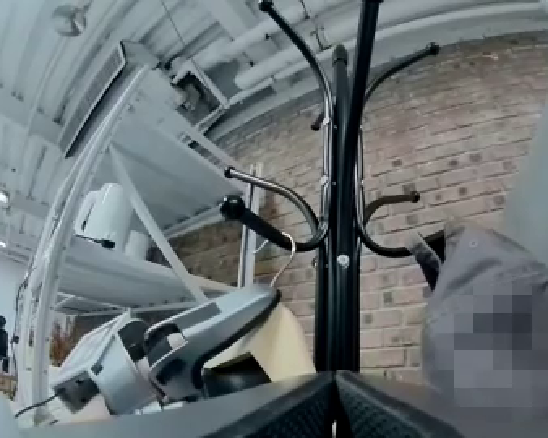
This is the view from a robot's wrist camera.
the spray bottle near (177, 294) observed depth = No spray bottle visible.
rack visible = Yes.
